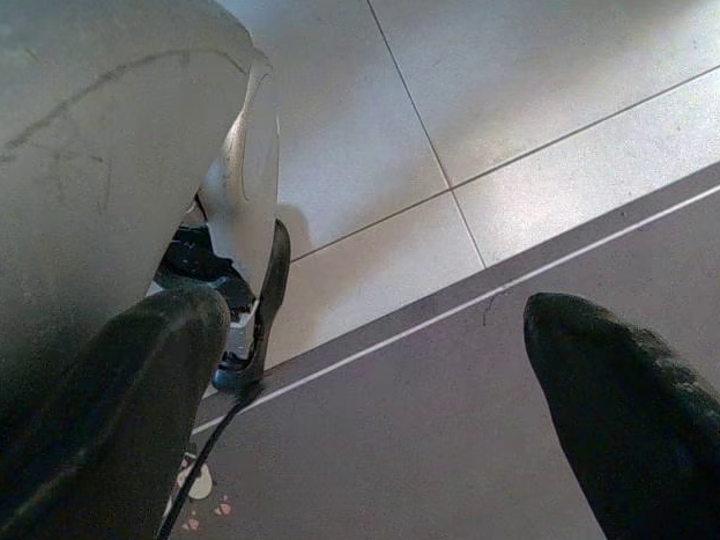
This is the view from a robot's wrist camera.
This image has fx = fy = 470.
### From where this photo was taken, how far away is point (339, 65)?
About 60.4 centimetres.

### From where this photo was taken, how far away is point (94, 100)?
About 9.1 centimetres.

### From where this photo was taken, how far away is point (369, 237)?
About 61.5 centimetres.

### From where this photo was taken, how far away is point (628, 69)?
About 62.1 centimetres.

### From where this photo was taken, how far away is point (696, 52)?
About 62.6 centimetres.

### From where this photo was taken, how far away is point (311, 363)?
About 63.3 centimetres.

